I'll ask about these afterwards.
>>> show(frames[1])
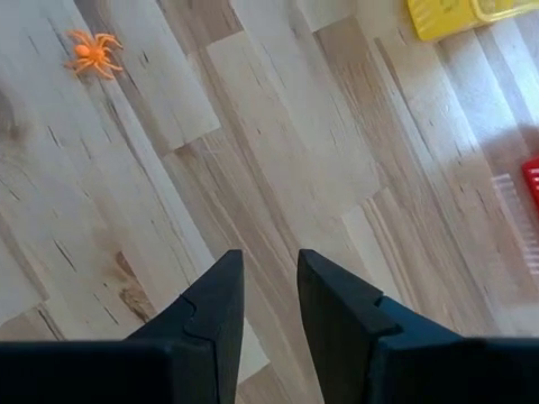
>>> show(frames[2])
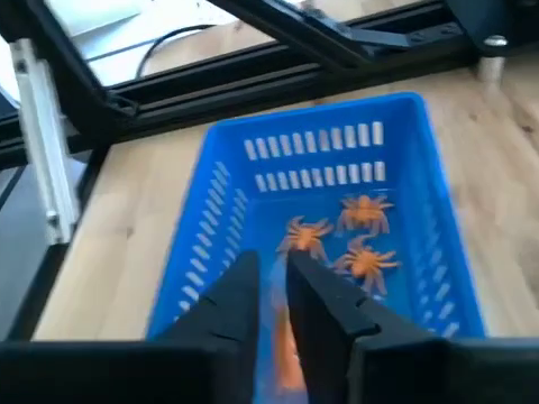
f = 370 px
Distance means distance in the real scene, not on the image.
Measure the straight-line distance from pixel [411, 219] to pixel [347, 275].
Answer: ~0.042 meters
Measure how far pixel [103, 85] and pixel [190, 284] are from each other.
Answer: ~0.252 meters
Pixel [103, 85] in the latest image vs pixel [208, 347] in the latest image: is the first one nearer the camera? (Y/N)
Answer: N
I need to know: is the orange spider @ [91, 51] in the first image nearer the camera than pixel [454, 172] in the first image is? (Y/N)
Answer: Y
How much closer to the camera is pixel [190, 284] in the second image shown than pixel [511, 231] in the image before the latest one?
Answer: 0.138 meters
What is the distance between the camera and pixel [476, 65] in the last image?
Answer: ~0.269 meters
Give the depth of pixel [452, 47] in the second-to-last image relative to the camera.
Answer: ~0.291 meters
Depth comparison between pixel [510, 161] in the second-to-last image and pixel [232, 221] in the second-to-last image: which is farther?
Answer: pixel [510, 161] in the second-to-last image
